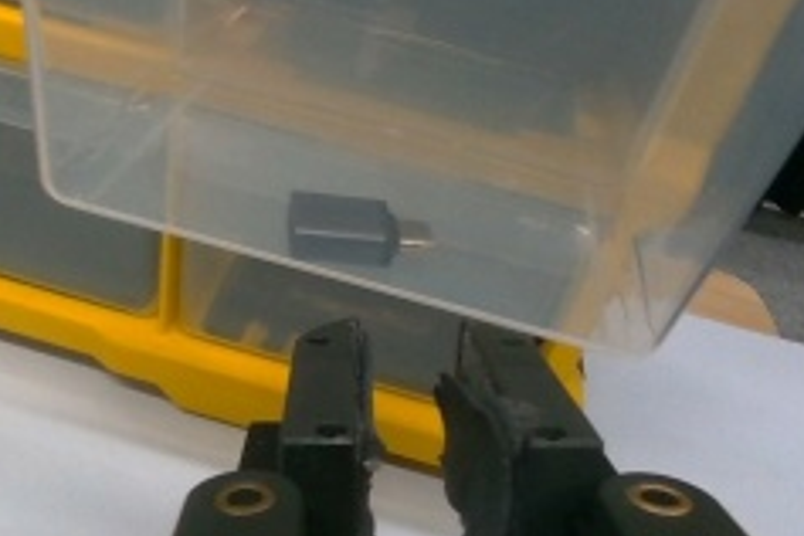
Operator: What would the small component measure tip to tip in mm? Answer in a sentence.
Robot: The length of the small component is about 25mm.
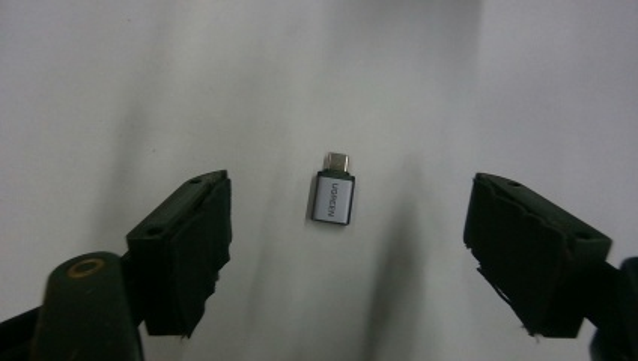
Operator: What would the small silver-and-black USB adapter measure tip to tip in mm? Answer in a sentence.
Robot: The length of the small silver-and-black USB adapter is about 26mm.
